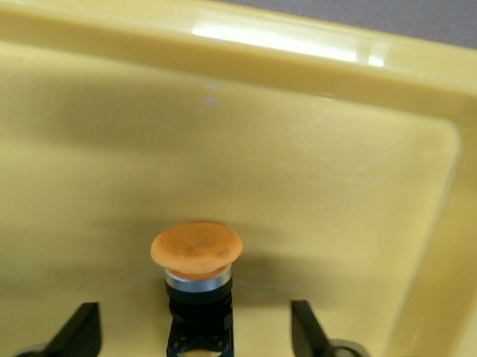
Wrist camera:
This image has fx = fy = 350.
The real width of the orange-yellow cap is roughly 0.037 m.
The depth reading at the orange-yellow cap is 0.141 m.
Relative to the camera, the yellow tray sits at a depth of 0.152 m.
